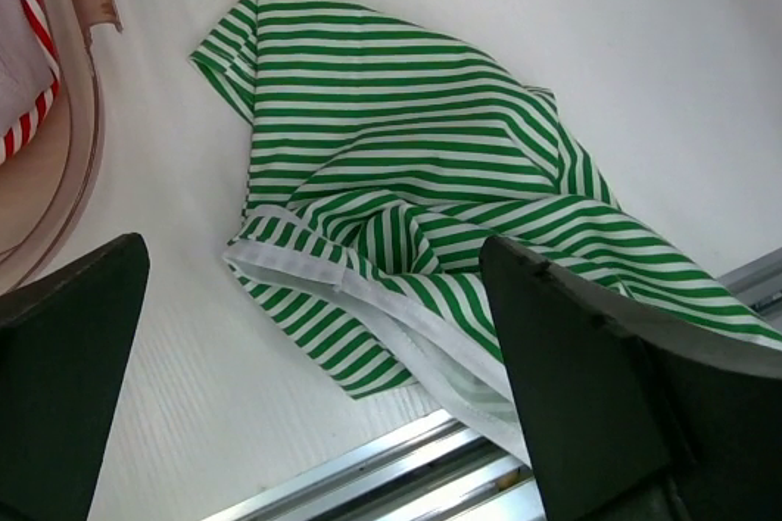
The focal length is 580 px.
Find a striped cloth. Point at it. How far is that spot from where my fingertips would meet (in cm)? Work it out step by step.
Where the fingertips would meet: at (318, 255), depth: about 14.9 cm
Striped cloth: at (401, 149), depth: about 33.6 cm
Ahead = object depth - fingertip depth = 33.6 - 14.9 = 18.7 cm
Right of the fingertips: about 4.6 cm
Down from the fingertips: about -3.7 cm
Distance = sqrt(ahead^2 + right^2 + down^2) = sqrt(18.7^2 + 4.6^2 + (-3.7)^2) = 19.6 cm
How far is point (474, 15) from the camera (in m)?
0.388
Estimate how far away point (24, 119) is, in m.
0.308
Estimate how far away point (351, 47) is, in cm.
36.2
